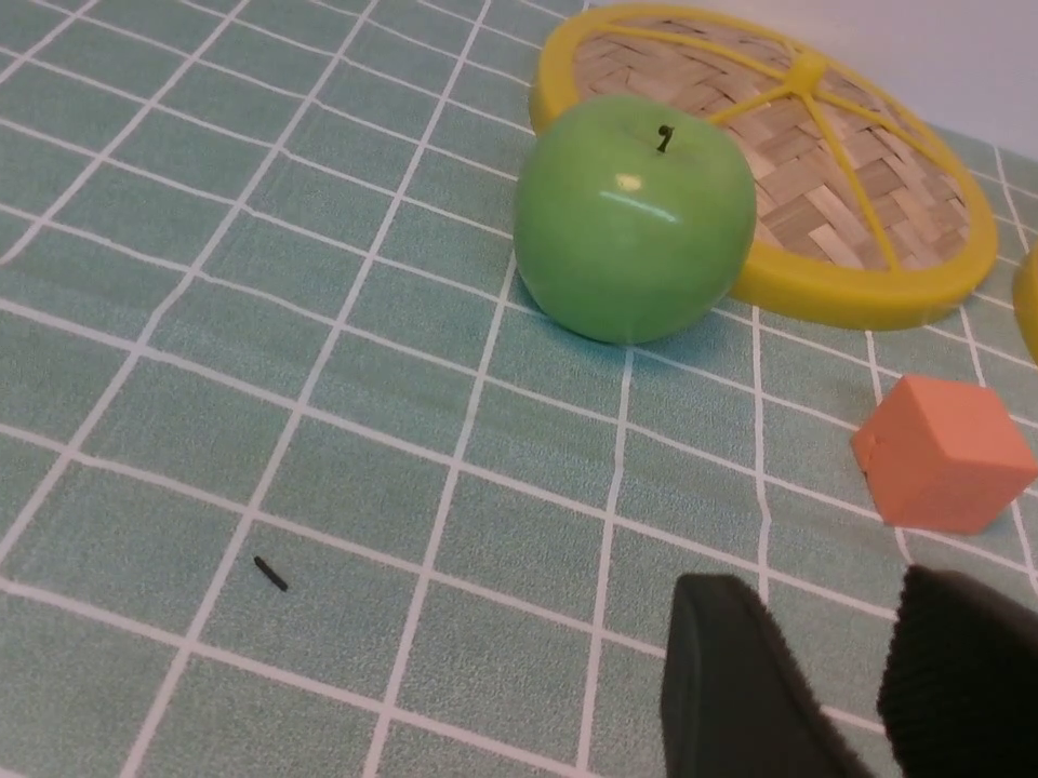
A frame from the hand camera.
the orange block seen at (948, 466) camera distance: 29.3 cm.
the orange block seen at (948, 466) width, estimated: 5.3 cm.
